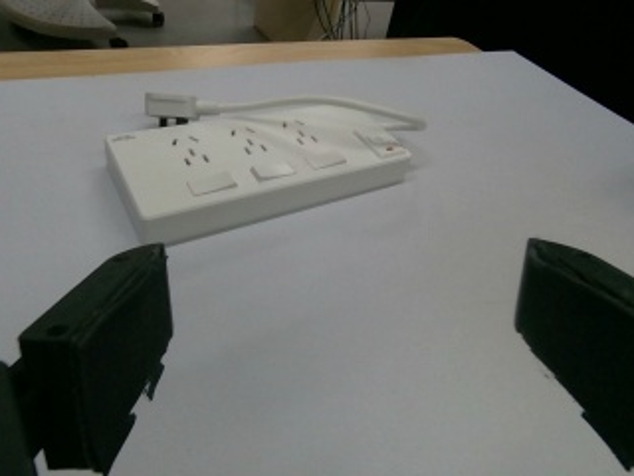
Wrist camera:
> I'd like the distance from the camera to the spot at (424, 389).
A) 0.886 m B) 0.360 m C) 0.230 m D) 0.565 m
C
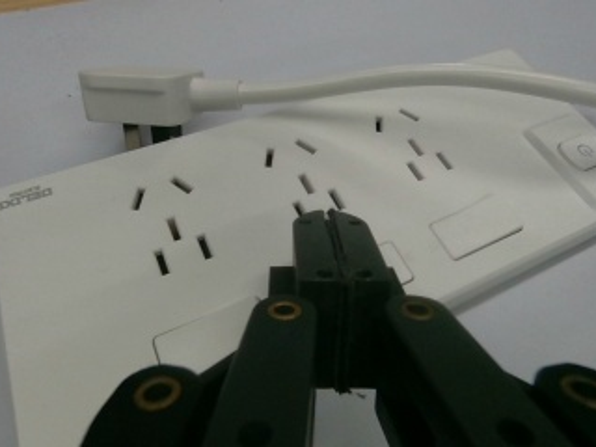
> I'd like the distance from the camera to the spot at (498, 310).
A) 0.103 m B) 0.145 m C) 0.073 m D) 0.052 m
B
